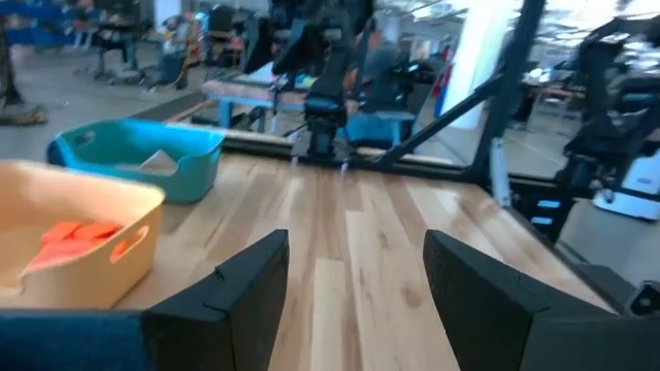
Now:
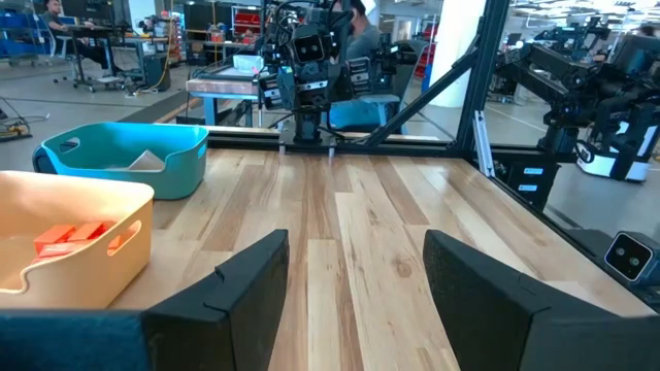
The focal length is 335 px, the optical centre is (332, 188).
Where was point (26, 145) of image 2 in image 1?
[41, 133]
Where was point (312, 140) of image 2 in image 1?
[326, 154]
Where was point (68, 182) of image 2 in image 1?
[79, 179]
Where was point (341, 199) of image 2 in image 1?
[352, 218]
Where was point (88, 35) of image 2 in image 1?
[112, 30]
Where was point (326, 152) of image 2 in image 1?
[339, 166]
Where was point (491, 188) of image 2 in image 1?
[505, 218]
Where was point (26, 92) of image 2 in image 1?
[47, 80]
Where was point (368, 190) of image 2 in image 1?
[380, 210]
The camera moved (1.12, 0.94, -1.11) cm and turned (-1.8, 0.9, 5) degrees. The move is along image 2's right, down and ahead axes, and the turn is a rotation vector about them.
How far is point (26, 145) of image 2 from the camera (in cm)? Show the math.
In image 1: (41, 133)
Lens distortion: small
Without the rotation = (41, 133) rotated by (1.8, -0.9, -5) degrees = (26, 148)
Parallax in y = 148 − 145 = 3 px, too small to triangulate
Depth ≈ 292.8 cm
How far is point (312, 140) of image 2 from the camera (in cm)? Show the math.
In image 1: (326, 154)
Lens distortion: small
Without the rotation = (326, 154) rotated by (1.8, -0.9, -5) degrees = (317, 144)
Parallax in x = 317 − 312 = 5 px, too small to triangulate
Depth ≈ 73.7 cm
